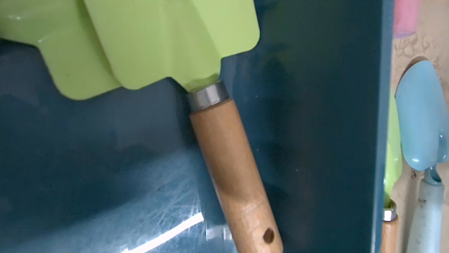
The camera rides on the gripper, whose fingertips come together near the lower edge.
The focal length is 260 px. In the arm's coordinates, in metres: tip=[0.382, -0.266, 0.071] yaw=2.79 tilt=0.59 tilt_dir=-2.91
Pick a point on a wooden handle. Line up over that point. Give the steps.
Wooden handle: at (235, 183)
Where the gripper would land: (200, 194)
Gap right in the picture ~ 0.011 m
Gap up in the picture ~ 0.011 m
Picture right, in the arm's axes = (cos(yaw), sin(yaw)) = (cos(2.79), sin(2.79)) = (-0.939, 0.344)
Picture up, in the arm's axes = (-sin(yaw), cos(yaw)) = (-0.344, -0.939)
Move = gap right * picture right + gap up * picture up = 0.011 * (-0.939, 0.344) + 0.011 * (-0.344, -0.939) = (-0.014, -0.007) m
Goal = tip + move = (0.382, -0.266) + (-0.014, -0.007) = (0.368, -0.273) m
Length of the move = sqrt((-0.014)**2 + (-0.007)**2) = 0.016 m
Lined up before moving (within 0.02 m)? 0.016 < 0.02, so yes
